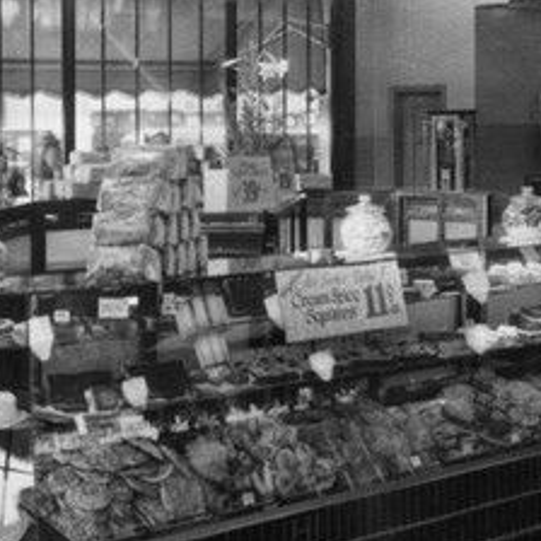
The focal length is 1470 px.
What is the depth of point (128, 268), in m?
6.168
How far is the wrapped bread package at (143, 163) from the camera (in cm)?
662.1
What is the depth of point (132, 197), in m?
6.434
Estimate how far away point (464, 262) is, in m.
7.609
